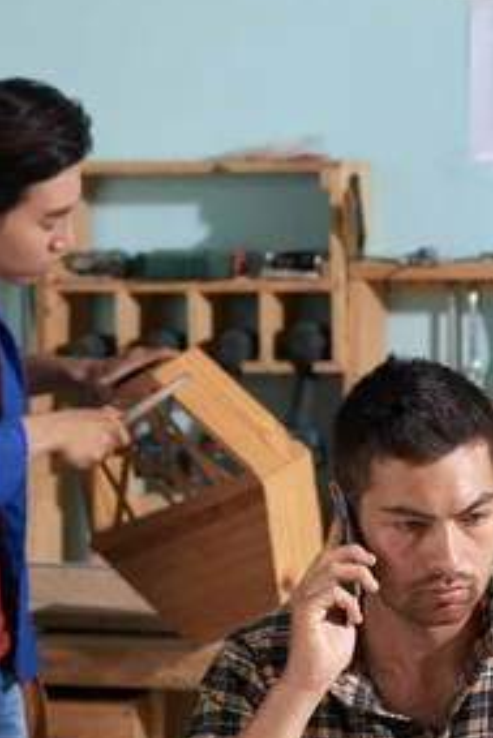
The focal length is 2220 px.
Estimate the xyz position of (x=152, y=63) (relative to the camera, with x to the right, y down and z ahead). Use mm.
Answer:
(-216, -701, 5069)

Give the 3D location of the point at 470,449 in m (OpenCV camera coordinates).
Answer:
(0.25, 0.09, 2.44)

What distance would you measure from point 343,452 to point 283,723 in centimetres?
35

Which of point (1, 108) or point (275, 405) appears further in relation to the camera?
point (275, 405)

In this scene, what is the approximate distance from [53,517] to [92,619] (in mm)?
1041

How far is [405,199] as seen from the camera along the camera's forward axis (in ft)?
16.2

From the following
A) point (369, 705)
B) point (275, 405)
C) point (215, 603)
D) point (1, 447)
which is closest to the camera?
point (369, 705)

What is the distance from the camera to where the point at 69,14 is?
201 inches

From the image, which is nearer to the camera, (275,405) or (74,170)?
(74,170)

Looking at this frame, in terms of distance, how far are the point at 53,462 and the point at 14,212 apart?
1.88 metres

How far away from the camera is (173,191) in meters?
5.09

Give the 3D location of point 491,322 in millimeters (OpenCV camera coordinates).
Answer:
(544, -104, 4918)

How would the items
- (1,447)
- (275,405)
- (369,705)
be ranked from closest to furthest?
(369,705), (1,447), (275,405)

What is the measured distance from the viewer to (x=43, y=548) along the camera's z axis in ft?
16.2

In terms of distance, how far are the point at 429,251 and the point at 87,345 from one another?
0.78 metres

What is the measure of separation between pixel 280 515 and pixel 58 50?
197 centimetres

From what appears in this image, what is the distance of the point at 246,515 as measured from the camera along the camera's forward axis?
3473mm

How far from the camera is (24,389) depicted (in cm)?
342

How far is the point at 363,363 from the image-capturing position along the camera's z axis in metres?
4.89

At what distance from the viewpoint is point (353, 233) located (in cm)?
483

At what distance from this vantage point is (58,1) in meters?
5.12

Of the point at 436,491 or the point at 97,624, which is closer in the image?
the point at 436,491

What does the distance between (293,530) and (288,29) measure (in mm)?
1769
